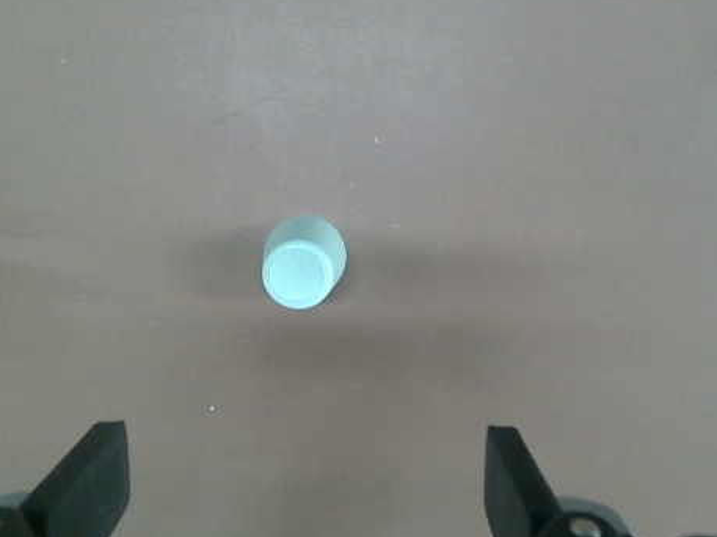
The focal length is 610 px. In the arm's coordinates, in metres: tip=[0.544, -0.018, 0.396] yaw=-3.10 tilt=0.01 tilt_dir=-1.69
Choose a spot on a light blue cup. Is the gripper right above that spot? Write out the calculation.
Light blue cup: pixel (306, 248)
Going straight down, the gripper lands at: (336, 244)
Error right in the image ≈ -0.023 m
Error up in the image ≈ 0.005 m
Image right, in the arm's axes = (cos(yaw), sin(yaw)) = (cos(-3.10), sin(-3.10)) = (-0.999, -0.042)
Image up, in the arm's axes = (-sin(yaw), cos(yaw)) = (0.042, -0.999)
Move = error right * image right + error up * image up = -0.023 * (-0.999, -0.042) + 0.005 * (0.042, -0.999) = (0.023, -0.004) m
Target = tip + move = (0.544, -0.018) + (0.023, -0.004) = (0.567, -0.022) m
Distance to move = sqrt(0.023^2 + (-0.004)^2) = 0.023 m
Lined up (within 0.02 m)? 0.023 >= 0.02, so no
